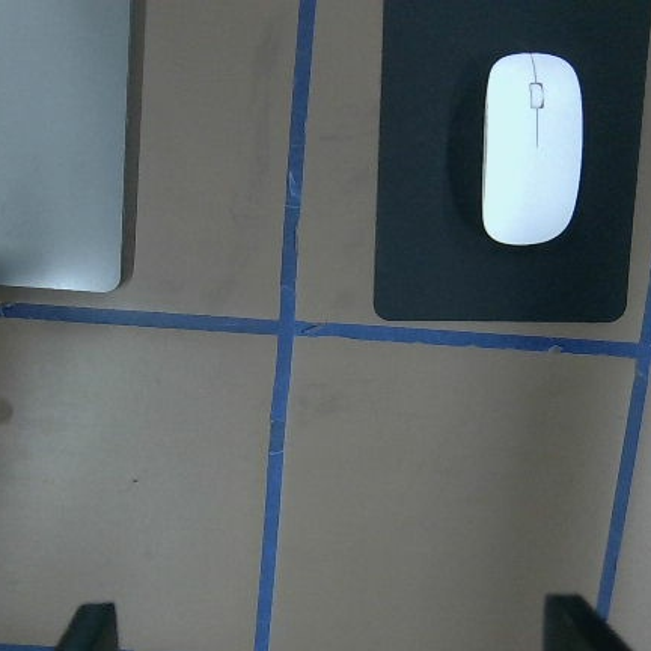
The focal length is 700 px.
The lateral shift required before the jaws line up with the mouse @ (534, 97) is 14.0 centimeters to the right.
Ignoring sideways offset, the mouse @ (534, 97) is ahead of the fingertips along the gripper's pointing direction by 26.8 centimeters.
